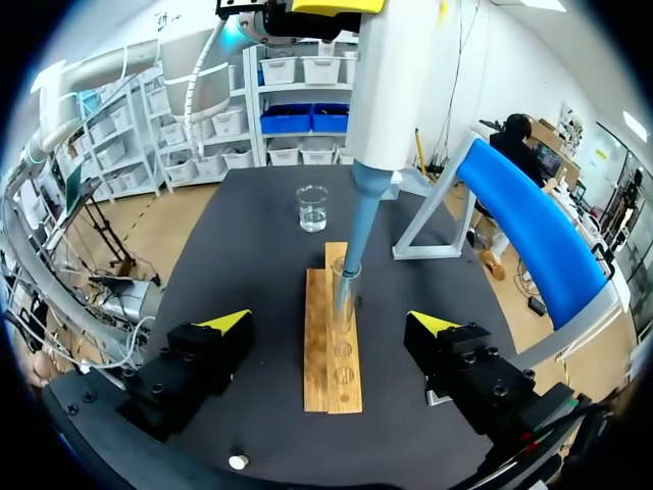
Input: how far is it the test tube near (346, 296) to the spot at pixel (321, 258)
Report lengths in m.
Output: Approximately 0.251m.
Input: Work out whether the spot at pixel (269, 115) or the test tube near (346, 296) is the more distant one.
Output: The spot at pixel (269, 115) lies farther out.
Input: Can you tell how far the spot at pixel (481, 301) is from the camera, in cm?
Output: 34.2cm from the camera.
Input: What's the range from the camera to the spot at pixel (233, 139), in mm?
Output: I'd estimate 1627mm.
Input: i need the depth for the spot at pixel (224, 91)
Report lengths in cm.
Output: 23.0cm from the camera.
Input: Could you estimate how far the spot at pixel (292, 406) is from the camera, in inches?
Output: Approximately 8.9in.
